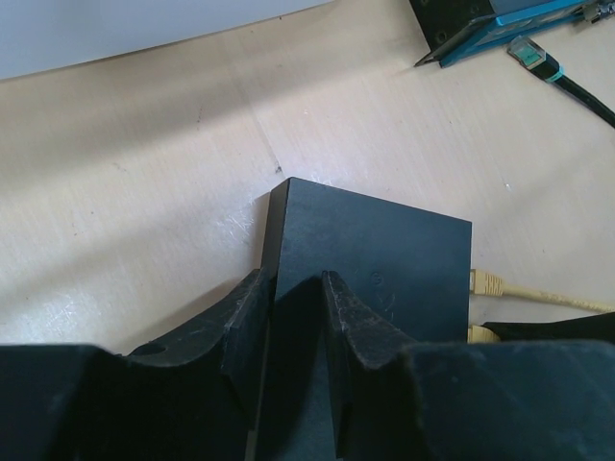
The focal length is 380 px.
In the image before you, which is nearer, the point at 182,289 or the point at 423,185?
the point at 182,289

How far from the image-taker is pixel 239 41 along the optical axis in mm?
175

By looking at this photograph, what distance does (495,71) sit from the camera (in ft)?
0.799

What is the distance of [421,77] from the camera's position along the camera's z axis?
217mm

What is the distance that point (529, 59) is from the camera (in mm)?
249

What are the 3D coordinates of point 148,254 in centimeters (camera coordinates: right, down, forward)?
(-6.4, 0.8, 14.9)

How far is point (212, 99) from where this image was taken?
167mm

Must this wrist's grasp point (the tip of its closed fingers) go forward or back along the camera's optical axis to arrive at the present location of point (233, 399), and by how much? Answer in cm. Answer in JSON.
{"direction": "back", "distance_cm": 5.0}

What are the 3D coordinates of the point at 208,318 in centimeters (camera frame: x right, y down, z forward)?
(-2.6, 2.1, 9.5)

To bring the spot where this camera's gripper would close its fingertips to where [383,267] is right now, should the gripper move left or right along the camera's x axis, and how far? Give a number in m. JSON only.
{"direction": "right", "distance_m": 0.037}

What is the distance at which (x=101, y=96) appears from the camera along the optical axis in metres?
0.148

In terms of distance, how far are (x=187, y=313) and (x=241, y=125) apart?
86mm

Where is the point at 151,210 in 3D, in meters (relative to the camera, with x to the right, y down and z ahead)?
(-0.064, -0.010, 0.151)

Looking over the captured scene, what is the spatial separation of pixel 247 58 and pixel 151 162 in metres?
0.068

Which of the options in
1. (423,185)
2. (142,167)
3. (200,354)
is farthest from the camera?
(423,185)

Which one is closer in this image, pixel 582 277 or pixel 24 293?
pixel 24 293

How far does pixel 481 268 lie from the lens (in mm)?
219

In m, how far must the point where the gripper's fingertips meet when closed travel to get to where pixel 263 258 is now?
0.020

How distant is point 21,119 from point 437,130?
0.198 m

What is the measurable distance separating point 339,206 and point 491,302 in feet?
0.409

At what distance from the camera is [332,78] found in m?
0.193

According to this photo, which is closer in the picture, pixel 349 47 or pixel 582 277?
pixel 349 47

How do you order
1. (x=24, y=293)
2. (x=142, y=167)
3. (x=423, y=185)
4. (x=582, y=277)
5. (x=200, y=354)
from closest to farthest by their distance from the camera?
1. (x=200, y=354)
2. (x=24, y=293)
3. (x=142, y=167)
4. (x=423, y=185)
5. (x=582, y=277)

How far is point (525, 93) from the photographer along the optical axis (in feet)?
0.831

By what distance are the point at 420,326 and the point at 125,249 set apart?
0.126 metres

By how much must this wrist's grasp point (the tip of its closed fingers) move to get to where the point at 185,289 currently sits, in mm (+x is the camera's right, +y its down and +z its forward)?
(-45, 6, 3)

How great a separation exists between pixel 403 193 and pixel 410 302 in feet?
0.216
